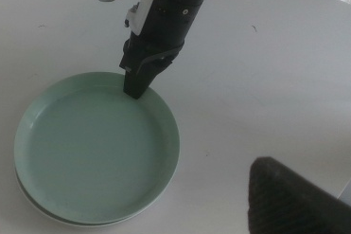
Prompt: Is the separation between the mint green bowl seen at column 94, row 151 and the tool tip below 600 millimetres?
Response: Yes.

